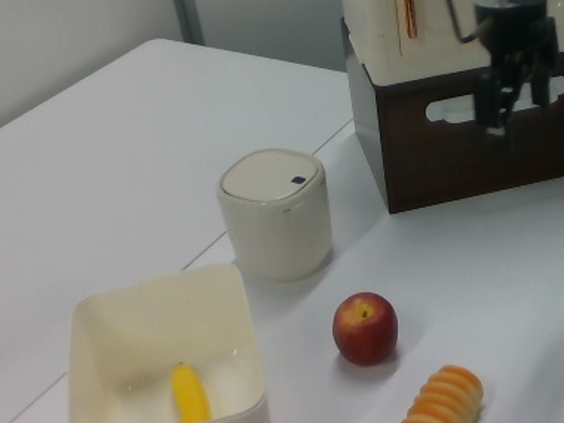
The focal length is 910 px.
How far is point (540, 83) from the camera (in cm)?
102.2
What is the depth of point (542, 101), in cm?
103.6
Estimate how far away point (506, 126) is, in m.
0.958
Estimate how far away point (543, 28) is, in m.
0.920
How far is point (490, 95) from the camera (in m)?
0.917
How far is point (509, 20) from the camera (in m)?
0.897
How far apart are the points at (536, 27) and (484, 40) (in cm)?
5.5
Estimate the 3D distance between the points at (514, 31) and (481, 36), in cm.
4.0
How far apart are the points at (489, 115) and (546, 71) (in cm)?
10.9
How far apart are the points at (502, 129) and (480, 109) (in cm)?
3.9
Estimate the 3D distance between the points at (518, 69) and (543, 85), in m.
0.089
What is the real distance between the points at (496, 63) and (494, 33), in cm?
3.6
